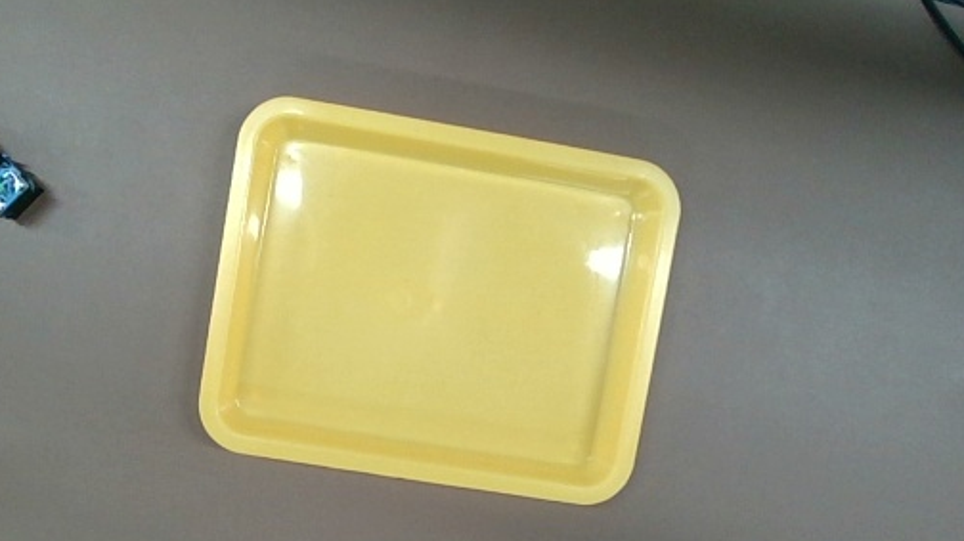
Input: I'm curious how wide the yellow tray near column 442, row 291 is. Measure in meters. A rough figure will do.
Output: ~0.33 meters.
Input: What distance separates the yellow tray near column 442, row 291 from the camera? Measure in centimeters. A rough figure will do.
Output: ~58 centimeters.
